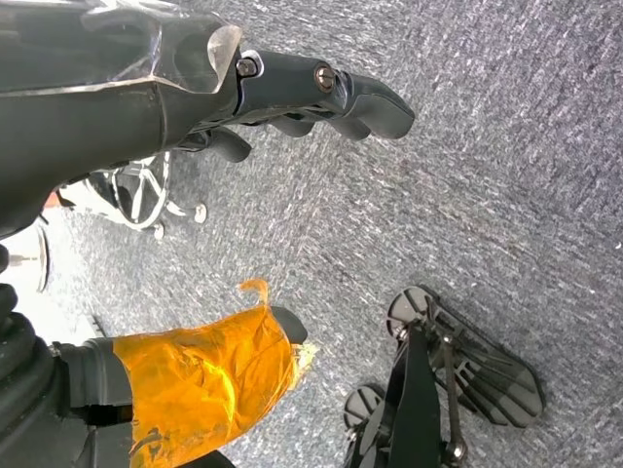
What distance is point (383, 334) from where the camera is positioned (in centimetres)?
59.8

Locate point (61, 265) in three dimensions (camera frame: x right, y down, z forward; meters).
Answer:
(-0.870, 0.110, 1.418)

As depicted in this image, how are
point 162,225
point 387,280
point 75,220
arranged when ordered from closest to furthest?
point 387,280
point 162,225
point 75,220

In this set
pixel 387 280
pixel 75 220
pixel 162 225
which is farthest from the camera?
pixel 75 220

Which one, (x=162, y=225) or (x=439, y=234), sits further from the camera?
(x=162, y=225)

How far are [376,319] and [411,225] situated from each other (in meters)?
0.145

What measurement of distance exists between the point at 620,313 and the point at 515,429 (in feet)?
0.568

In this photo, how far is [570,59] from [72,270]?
1444 mm

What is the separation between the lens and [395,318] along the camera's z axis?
562 millimetres

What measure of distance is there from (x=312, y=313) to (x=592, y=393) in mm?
381

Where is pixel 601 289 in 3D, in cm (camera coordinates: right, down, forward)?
(28.9, 5.5, 42.6)

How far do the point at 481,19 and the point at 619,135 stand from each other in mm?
203

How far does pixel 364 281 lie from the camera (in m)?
0.616

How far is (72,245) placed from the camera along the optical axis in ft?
4.421

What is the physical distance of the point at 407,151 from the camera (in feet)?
1.853

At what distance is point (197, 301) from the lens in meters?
0.896

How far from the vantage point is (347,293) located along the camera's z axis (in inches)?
25.08

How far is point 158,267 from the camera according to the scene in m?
0.998

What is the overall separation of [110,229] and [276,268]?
67.5cm

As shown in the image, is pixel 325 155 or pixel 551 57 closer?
pixel 551 57

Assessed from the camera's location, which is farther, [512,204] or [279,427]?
[279,427]

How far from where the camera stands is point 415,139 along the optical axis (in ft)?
1.829

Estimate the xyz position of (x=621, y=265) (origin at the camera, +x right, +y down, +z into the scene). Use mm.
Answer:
(301, 31, 415)
